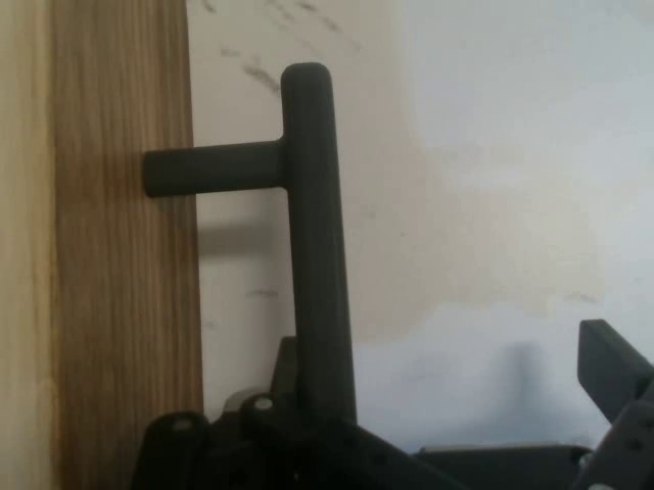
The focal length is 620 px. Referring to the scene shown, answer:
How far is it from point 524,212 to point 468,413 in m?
0.078

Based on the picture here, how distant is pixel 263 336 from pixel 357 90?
10.5cm

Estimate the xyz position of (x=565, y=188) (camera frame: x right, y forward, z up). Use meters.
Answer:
(0.090, 0.236, 0.021)

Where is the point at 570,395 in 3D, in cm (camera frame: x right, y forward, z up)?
(8.8, 22.5, -5.5)

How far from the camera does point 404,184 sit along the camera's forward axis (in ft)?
0.791

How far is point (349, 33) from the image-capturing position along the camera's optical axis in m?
0.253

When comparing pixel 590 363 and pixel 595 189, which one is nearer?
pixel 590 363

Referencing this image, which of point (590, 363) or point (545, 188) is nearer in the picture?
point (590, 363)

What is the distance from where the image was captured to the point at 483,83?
0.804 ft

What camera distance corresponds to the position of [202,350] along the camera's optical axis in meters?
0.237

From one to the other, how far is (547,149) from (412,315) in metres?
0.083

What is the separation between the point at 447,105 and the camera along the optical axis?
24.5cm

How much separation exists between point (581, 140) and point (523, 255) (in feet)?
0.165

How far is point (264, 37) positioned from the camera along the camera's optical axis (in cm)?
25.6

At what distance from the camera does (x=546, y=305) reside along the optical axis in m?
0.231

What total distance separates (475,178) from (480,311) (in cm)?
5.2

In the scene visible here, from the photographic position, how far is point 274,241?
24.2 centimetres

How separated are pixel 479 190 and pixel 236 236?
0.316 ft

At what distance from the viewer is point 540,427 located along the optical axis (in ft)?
0.735

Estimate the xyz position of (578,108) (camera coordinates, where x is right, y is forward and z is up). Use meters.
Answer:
(0.097, 0.241, 0.053)
